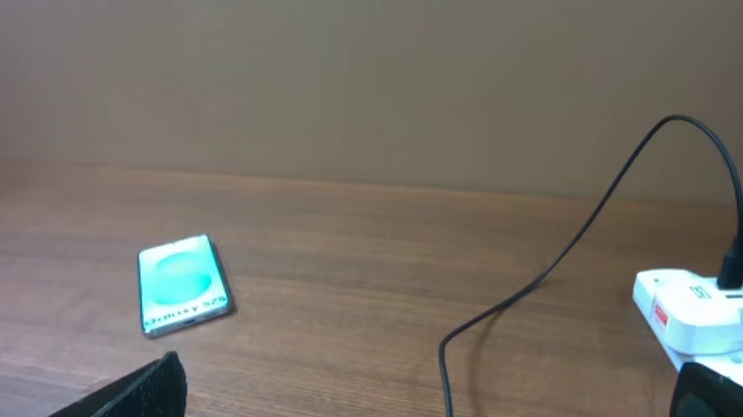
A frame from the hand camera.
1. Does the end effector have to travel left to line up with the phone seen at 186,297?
yep
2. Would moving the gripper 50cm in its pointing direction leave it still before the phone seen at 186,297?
nope
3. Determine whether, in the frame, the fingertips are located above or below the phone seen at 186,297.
below
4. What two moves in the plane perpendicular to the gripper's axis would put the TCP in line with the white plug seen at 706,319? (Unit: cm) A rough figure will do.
right 17 / down 13
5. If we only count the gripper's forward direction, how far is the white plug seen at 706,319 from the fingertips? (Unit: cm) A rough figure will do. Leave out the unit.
19
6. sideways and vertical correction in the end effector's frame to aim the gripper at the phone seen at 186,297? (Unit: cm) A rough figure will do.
left 21 / down 18
